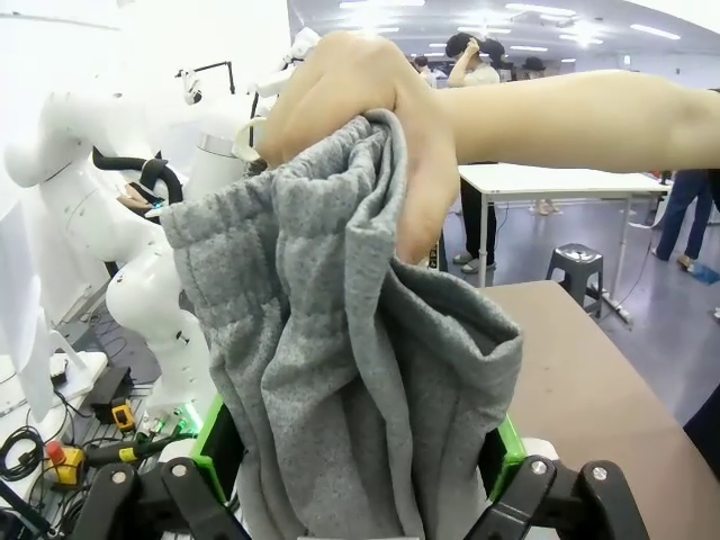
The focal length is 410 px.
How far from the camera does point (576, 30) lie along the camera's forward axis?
196.14 inches

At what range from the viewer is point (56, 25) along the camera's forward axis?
2.282m

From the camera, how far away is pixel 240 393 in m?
0.107

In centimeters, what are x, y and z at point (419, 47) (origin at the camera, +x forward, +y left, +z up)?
(543.2, -88.8, 352.7)

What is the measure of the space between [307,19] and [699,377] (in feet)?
19.891

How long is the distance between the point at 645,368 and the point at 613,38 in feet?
19.602

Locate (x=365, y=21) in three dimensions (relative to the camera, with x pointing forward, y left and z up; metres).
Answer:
(5.147, -0.068, 3.800)

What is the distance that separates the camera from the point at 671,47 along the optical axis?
4.227 metres

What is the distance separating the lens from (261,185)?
10.4 centimetres

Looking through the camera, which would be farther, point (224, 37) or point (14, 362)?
point (224, 37)

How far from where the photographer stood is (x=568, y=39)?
5.083 metres

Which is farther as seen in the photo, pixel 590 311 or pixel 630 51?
pixel 630 51

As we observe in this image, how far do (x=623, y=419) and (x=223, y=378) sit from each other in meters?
0.633

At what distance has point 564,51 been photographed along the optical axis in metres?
5.215

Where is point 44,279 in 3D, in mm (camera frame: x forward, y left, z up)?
(2415, 2383, 9)

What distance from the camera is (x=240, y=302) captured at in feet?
0.352

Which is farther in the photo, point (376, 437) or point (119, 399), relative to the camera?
point (119, 399)

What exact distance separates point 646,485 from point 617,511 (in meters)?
0.518

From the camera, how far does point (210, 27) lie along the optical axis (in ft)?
11.256

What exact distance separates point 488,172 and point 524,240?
5.337 ft

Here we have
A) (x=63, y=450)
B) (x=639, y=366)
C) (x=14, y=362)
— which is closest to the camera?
(x=14, y=362)

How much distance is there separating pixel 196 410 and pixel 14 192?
2608 millimetres

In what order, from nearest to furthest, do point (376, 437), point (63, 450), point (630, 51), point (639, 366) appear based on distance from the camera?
point (376, 437), point (63, 450), point (639, 366), point (630, 51)
